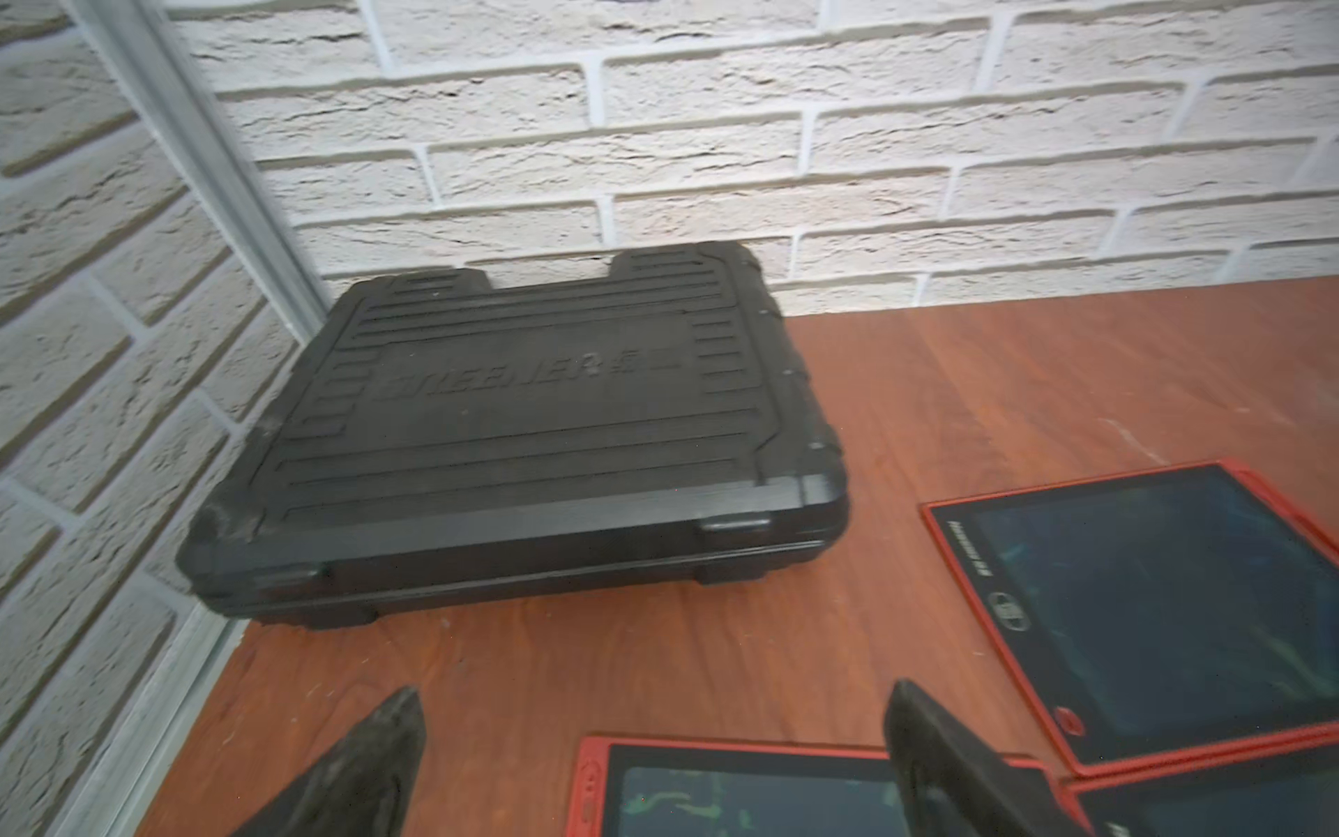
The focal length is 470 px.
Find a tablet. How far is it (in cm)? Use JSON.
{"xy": [1151, 588], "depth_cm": 26.0}
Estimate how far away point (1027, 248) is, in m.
0.46
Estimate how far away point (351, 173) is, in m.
0.40
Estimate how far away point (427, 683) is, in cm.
26.4
